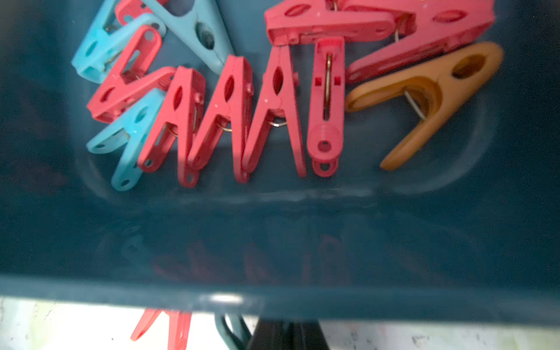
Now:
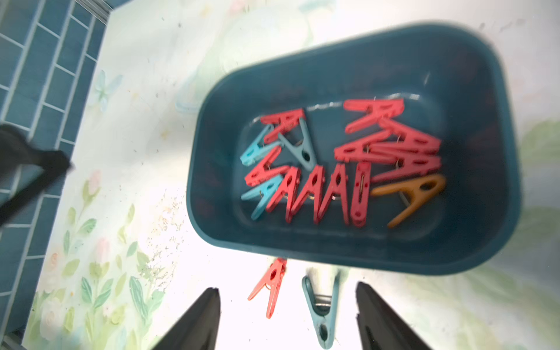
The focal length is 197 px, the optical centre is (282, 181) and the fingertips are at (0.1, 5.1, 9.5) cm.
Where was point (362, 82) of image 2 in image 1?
out of view
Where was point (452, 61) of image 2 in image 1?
out of view
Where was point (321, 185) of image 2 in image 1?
[245, 101]
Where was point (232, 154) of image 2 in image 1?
[60, 60]
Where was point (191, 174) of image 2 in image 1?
out of view
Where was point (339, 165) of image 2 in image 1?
[278, 51]
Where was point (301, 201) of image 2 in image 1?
[210, 140]
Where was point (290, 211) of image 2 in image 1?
[187, 162]
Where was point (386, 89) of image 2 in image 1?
out of view
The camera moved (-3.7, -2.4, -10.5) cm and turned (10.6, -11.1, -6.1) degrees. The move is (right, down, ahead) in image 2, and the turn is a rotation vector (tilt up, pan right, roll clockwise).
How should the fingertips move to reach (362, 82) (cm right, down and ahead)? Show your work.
In image 1: out of view, so can't triangulate
Depth ≈ 19.1 cm
Right of the camera ≈ 7.7 cm
Down from the camera ≈ -9.0 cm
From the fingertips = (right, down, depth) - fingertips = (7.7, -9.0, 19.1) - (0.1, 5.1, 9.5) = (7.6, -14.1, 9.6) cm
Between the fingers? no
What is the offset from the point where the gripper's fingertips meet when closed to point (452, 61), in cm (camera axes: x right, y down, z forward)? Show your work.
In image 1: out of view, so can't triangulate
Depth ≈ 14.7 cm
Right of the camera ≈ 12.7 cm
Down from the camera ≈ -8.4 cm
From the fingertips = (right, down, depth) - fingertips = (12.7, -8.4, 14.7) - (0.1, 5.1, 9.5) = (12.6, -13.5, 5.2) cm
Between the fingers? no
